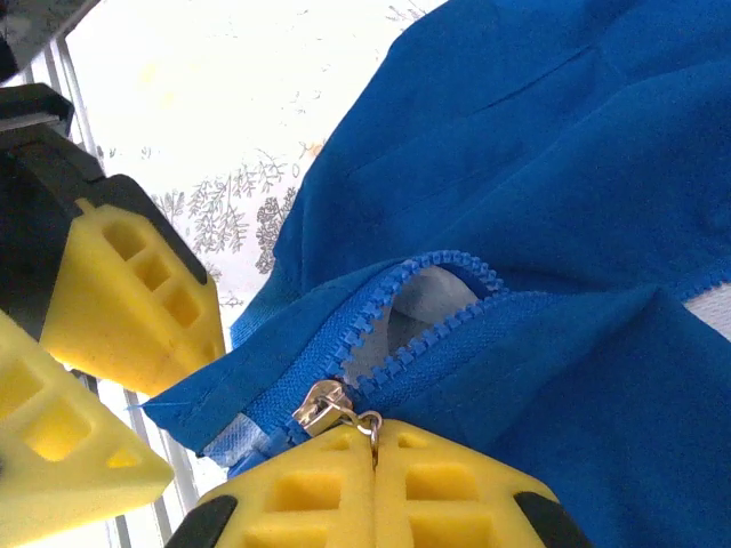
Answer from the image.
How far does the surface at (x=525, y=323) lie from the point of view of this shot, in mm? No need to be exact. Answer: 108 mm
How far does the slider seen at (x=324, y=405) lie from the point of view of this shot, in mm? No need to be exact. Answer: 88 mm
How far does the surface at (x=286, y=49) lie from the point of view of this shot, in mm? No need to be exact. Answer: 288 mm
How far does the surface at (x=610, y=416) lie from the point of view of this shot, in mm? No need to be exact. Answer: 118 mm
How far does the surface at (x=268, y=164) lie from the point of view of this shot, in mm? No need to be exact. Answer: 268 mm
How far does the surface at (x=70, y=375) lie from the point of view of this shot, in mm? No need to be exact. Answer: 93 mm
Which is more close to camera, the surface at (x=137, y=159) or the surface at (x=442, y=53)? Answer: the surface at (x=442, y=53)
